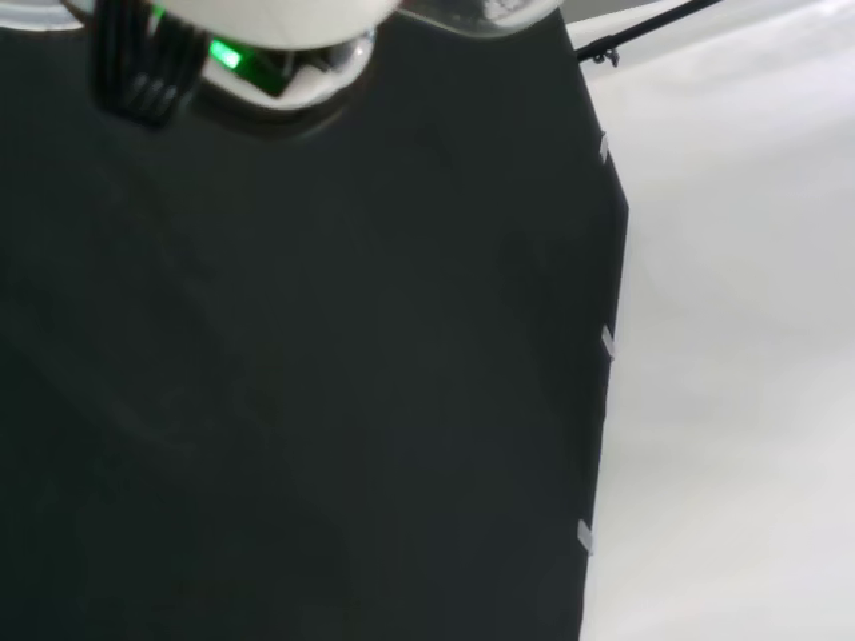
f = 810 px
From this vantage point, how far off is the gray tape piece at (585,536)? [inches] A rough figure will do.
Roughly 34 inches.
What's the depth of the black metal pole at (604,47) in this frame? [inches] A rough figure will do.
Roughly 50 inches.
